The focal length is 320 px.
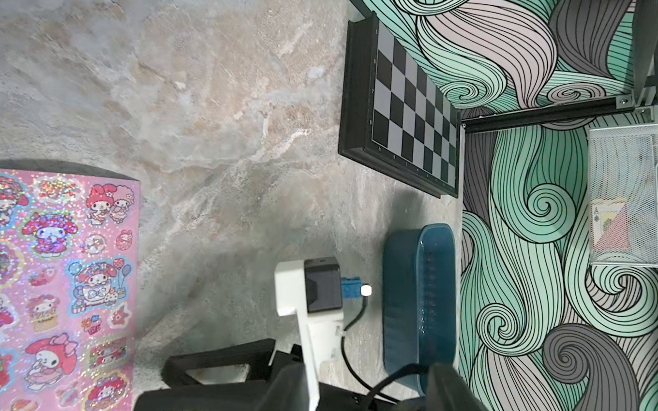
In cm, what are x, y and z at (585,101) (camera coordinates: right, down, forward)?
(61.3, -23.2, 69.7)

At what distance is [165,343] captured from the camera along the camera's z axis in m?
0.271

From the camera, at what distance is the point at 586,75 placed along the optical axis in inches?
23.90

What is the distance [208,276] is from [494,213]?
75.4 cm

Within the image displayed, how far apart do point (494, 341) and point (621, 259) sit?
13.17 inches

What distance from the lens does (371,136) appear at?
0.415 m

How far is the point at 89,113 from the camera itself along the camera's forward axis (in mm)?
236

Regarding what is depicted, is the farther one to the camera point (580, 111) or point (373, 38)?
point (580, 111)

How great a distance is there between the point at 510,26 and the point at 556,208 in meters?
0.434

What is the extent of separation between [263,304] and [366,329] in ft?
0.649

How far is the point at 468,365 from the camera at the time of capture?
81.4 cm

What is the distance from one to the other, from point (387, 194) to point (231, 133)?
284 millimetres

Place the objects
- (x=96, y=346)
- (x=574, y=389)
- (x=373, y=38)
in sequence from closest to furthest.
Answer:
(x=96, y=346)
(x=373, y=38)
(x=574, y=389)

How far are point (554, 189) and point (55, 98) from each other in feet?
2.905

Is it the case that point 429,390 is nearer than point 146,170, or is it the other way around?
point 429,390

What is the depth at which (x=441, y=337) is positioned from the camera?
23.05 inches

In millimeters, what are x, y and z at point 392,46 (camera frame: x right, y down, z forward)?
(95, -219, 462)

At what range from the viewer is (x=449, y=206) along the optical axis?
2.432 ft

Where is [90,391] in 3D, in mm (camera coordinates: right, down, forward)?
(-153, 113, 237)

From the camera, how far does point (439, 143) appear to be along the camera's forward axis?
1.954ft

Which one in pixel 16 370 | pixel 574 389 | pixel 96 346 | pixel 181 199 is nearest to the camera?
pixel 16 370

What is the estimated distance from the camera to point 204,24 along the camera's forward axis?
0.967ft

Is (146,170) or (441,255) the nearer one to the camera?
(146,170)
